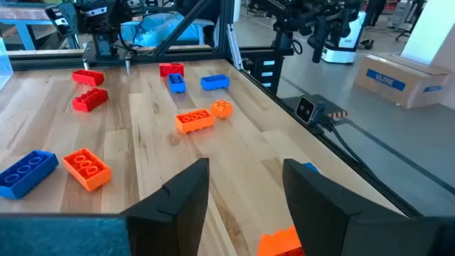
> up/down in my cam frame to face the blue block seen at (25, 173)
down
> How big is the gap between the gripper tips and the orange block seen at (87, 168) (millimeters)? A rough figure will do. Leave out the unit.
273
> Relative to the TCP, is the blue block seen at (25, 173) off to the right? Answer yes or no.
No.
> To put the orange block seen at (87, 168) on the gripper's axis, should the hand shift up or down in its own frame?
down
